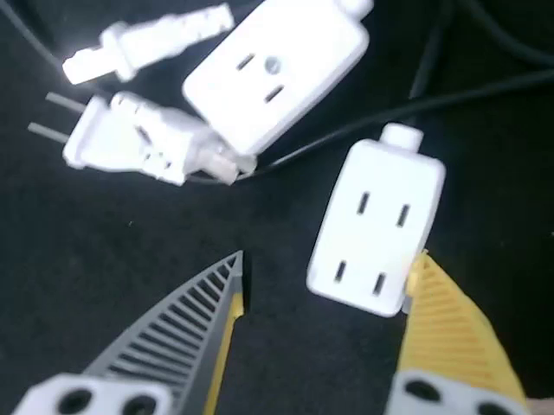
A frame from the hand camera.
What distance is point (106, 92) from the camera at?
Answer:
Maybe 6 inches.
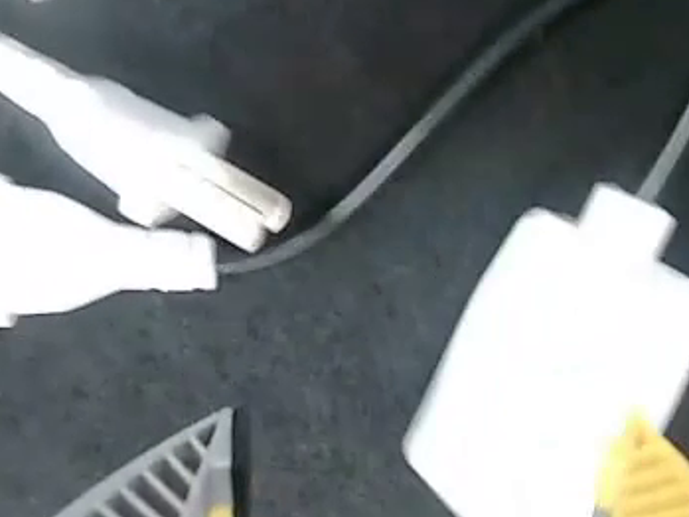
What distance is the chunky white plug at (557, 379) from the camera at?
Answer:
Maybe 5 inches.
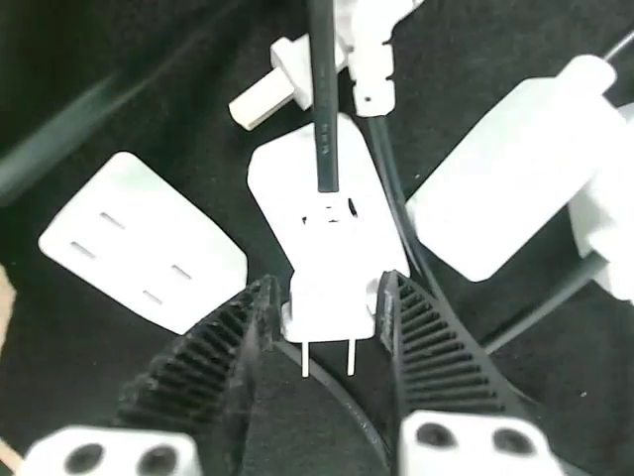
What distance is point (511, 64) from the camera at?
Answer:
Maybe 5 inches.
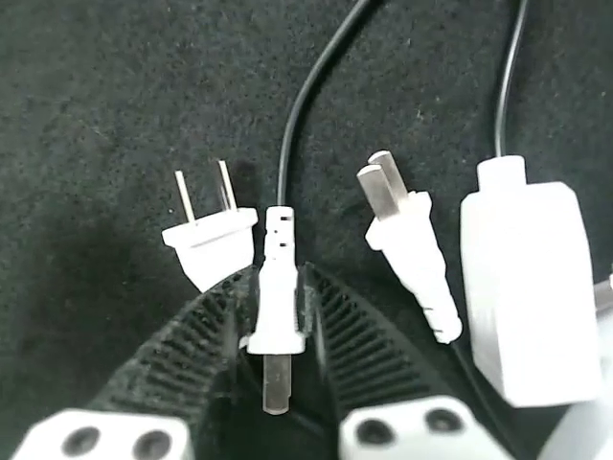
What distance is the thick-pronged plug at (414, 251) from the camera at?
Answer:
Maybe 4 inches.
